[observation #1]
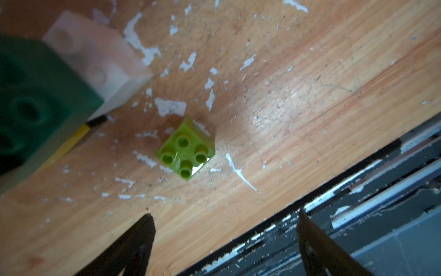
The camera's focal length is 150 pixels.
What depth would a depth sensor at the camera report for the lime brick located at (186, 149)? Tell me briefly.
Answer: Roughly 4.1 inches from the viewpoint.
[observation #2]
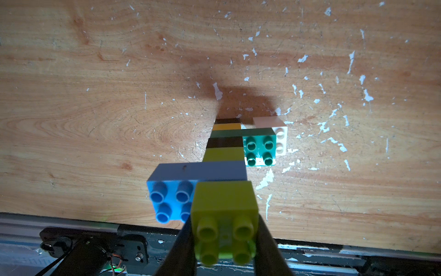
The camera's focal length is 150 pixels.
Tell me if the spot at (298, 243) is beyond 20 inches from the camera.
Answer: no
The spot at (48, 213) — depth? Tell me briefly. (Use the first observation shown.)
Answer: Its depth is about 5.4 inches.
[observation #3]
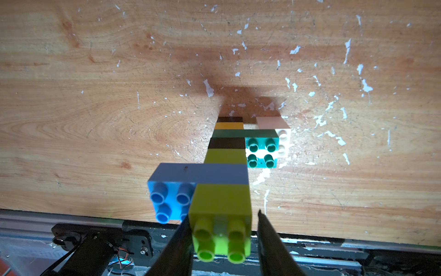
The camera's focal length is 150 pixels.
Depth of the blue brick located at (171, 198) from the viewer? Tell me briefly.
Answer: About 3.5 inches from the camera.
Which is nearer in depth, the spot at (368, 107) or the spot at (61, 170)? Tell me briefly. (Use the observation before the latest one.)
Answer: The spot at (368, 107), by the look of it.
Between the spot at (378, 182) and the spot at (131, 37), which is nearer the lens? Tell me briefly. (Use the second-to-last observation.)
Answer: That would be the spot at (131, 37).
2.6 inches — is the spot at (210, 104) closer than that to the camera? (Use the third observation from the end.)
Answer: no
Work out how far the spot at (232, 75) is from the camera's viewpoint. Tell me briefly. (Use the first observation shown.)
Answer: That's 4.5 inches.
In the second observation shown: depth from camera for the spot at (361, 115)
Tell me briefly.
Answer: Close to 7.4 inches.
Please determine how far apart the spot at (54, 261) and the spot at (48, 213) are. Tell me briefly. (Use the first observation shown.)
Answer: Somewhere around 2.4 inches.
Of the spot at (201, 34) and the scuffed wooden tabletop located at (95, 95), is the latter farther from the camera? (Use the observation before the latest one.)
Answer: yes
